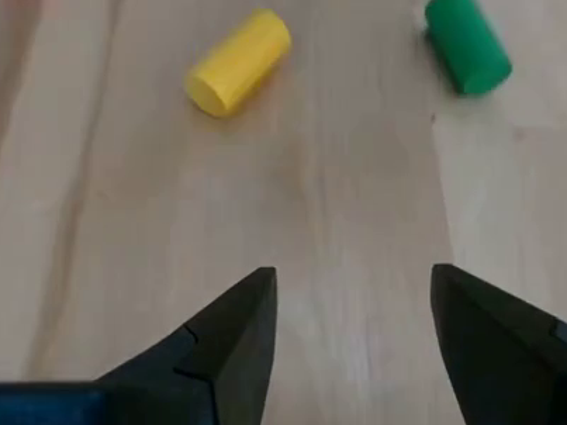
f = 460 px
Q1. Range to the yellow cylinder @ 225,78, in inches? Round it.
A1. 9

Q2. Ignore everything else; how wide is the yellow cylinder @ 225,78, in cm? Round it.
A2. 3

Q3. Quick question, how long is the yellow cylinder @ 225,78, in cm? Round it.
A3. 7

